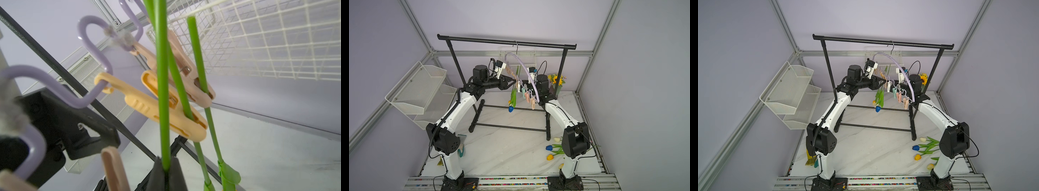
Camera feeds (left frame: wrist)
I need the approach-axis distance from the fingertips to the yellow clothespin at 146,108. about 1.3 centimetres
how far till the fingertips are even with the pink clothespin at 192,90 about 2.9 centimetres
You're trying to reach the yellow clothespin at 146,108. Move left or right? left
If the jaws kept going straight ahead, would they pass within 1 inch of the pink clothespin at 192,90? no
